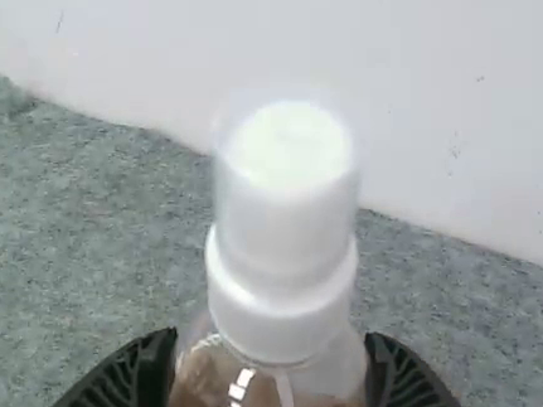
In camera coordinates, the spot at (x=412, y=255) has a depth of 260 mm.
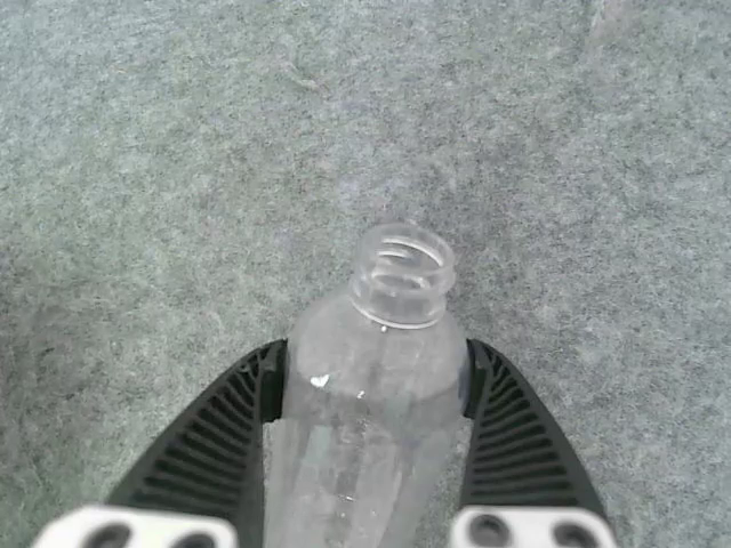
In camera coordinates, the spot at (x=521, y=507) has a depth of 83 mm.
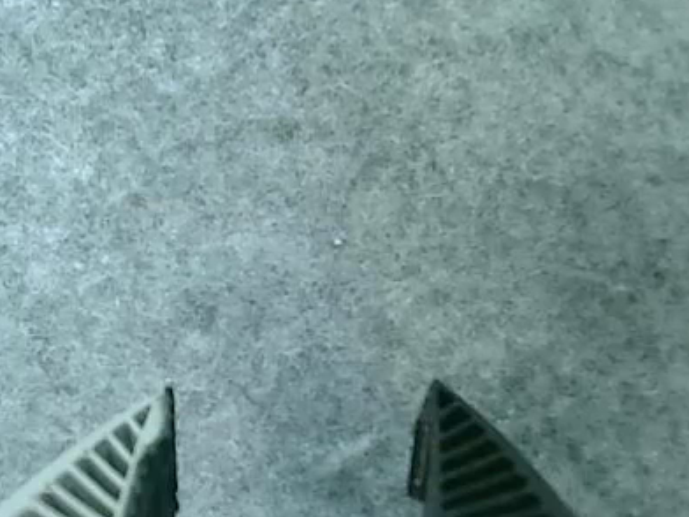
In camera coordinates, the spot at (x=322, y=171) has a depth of 175 mm.
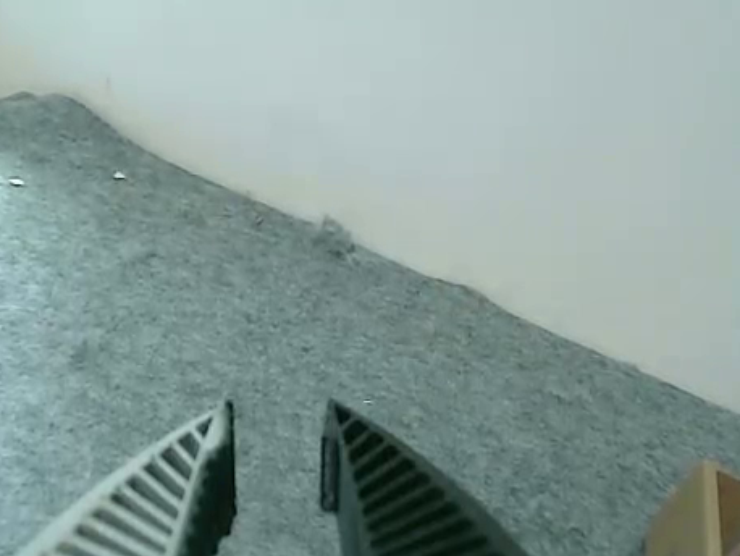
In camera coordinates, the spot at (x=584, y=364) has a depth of 371 mm.
